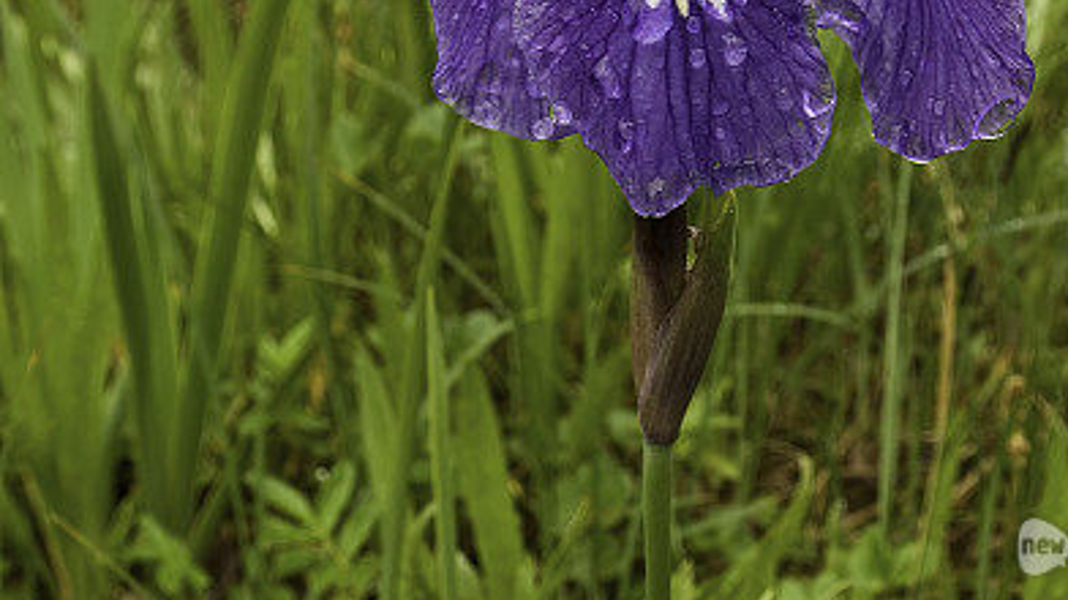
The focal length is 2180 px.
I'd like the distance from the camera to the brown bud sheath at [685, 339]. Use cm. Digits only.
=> 33.1
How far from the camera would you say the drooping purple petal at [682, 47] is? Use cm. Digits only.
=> 31.6
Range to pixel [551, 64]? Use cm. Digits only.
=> 32.2
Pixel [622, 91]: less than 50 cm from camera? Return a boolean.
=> true
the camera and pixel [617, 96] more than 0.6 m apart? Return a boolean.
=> false
